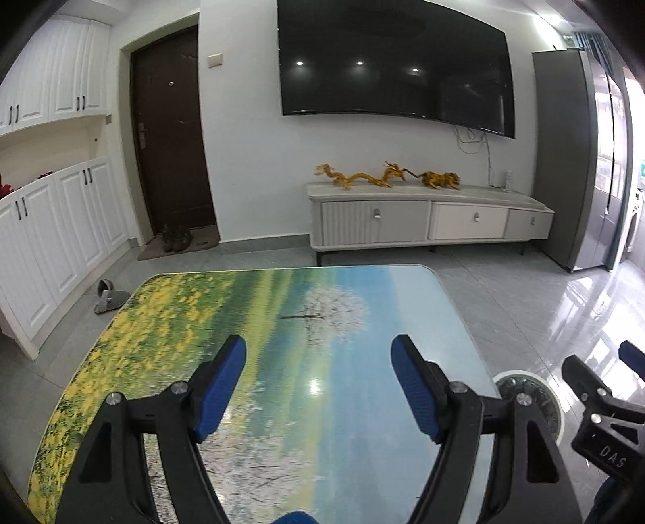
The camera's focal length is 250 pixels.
Okay, how far behind the table at (282,362) does the surface at (226,256) sit? Report lengths in m. Close to 1.28 metres.
What's the as-the-crow-flies distance from the surface at (276,226) to the brown door at (169,133)? Report lengths in m. About 1.39 metres.
Which sits in front relative to the camera, the brown door at (169,133) or the surface at (460,346)? The surface at (460,346), I think.
How far from the camera would you say the surface at (312,144) is? Report lengths in m. 1.25 metres, roughly.
How far back from the lens is the surface at (268,108)? Report lengths in m. It's 1.13 metres away.
Depth of the surface at (519,217) from the viewer? Report lengths in m. Approximately 1.21 metres.
From where this photo was taken, how far away is the surface at (276,226)? Report lengths in m. About 1.51 metres from the camera.
Compute the depth of the surface at (214,218) in camera coordinates. Report lengths in m. The depth is 2.03 metres.
